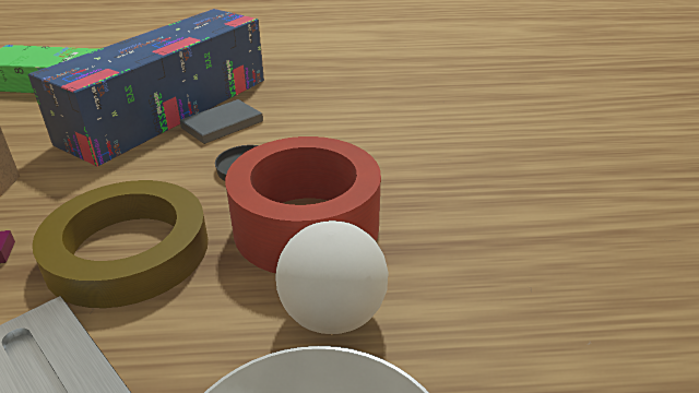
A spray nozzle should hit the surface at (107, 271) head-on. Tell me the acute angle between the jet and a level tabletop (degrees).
90 degrees
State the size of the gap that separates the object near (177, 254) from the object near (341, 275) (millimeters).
73 mm
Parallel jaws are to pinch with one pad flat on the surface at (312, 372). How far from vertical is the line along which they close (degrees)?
52 degrees
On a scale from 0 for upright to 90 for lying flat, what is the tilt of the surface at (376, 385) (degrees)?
37 degrees
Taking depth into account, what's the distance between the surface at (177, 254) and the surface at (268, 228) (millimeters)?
62 mm
